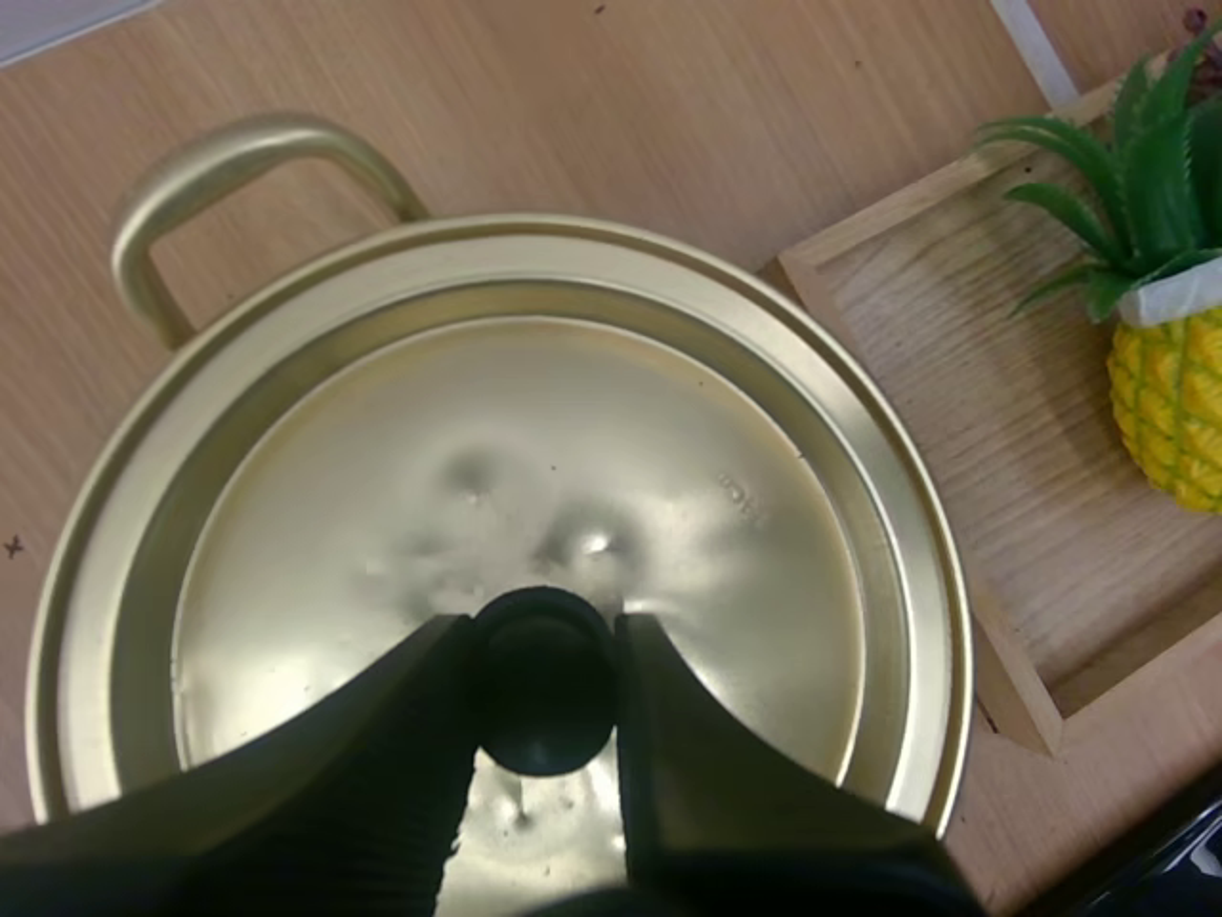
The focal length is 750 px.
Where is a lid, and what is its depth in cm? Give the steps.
Pixel: (464, 411)
Edge pixels: (76, 513), (944, 526)
Size in pixels = sqrt((944 - 76)^2 + (526 - 513)^2) = 868 px
Actual size ≈ 16.3 cm
Distance = focal length * actual size / size in pixels = 750 * 16.3 / 868 = 14.1 cm
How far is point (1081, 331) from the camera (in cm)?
23.4
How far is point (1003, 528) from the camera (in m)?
0.23
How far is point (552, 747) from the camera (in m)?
0.12
